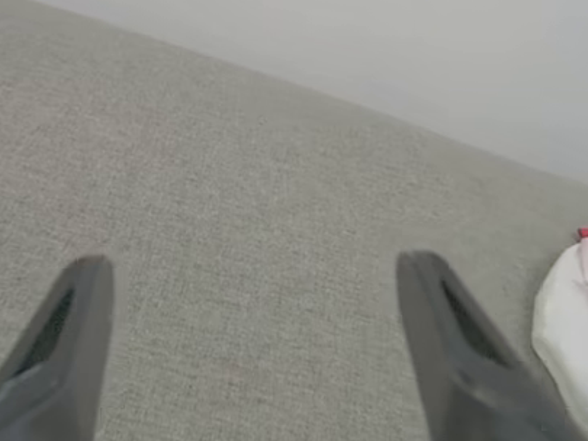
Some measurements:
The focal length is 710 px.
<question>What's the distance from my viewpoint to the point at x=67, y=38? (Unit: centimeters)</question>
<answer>44.0cm</answer>
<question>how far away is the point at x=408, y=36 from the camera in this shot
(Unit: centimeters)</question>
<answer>63.4cm</answer>
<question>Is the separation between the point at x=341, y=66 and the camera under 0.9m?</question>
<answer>yes</answer>
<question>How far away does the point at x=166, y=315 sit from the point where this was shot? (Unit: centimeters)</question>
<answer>27.1cm</answer>
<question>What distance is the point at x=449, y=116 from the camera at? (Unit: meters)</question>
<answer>0.681m</answer>
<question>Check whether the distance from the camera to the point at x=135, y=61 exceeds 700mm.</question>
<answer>no</answer>
